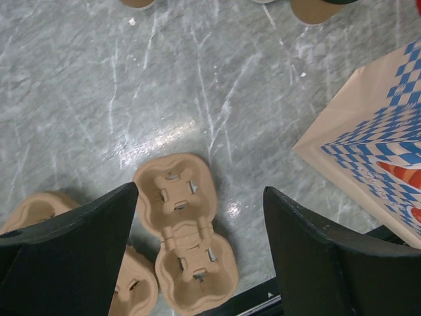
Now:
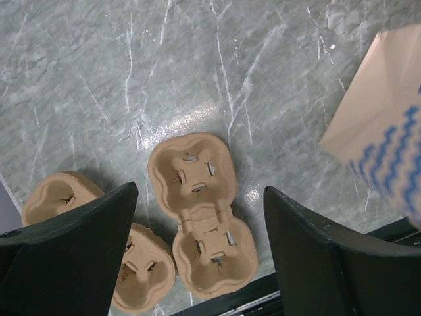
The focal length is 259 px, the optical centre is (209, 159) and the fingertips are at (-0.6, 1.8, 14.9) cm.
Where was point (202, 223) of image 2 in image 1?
[184, 240]
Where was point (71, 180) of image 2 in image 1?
[53, 200]
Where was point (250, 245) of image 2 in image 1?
[231, 261]
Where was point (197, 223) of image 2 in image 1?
[179, 240]
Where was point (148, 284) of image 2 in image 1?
[131, 304]
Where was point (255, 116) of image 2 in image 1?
[234, 137]
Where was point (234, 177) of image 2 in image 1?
[215, 195]
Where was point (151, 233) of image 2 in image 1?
[134, 251]
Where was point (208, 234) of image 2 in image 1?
[190, 251]
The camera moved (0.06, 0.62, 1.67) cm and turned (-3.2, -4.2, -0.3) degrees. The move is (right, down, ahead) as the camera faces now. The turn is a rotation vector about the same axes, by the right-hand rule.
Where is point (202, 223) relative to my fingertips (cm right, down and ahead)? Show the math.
Same point in image 1: (184, 240)
Lens distortion: small
Corrected for the turn = (184, 240) rotated by (3.2, 4.2, 0.3) degrees = (203, 224)
Shift in x = 203 - 202 = 1 px, too small to triangulate
Depth ≈ 32.7 cm
Right of the camera = (x - centre x) * depth / focal length = (202 - 209) * 32.7 / 259 = -0.9 cm
Down from the camera = (y - centre y) * depth / focal length = (223 - 159) * 32.7 / 259 = 8.1 cm
From the fingertips = (right, down, depth) - fingertips = (-0.9, 8.1, 32.7) - (-0.6, 1.8, 14.9) = (-0.3, 6.3, 17.8) cm
Is that point where the fingertips would close? no
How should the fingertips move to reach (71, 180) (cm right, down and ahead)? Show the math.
Same point in image 1: (53, 200)
Lens distortion: small
Corrected for the turn = (53, 200) rotated by (3.2, 4.2, 0.3) degrees = (79, 183)
Shift in x = 79 - 71 = 8 px, too small to triangulate
Depth ≈ 32.4 cm
Right of the camera ≈ -17.5 cm
Down from the camera ≈ 2.7 cm
From the fingertips = (right, down, depth) - fingertips = (-17.5, 2.7, 32.4) - (-0.6, 1.8, 14.9) = (-16.9, 0.9, 17.5) cm
Is that point where the fingertips would close? no
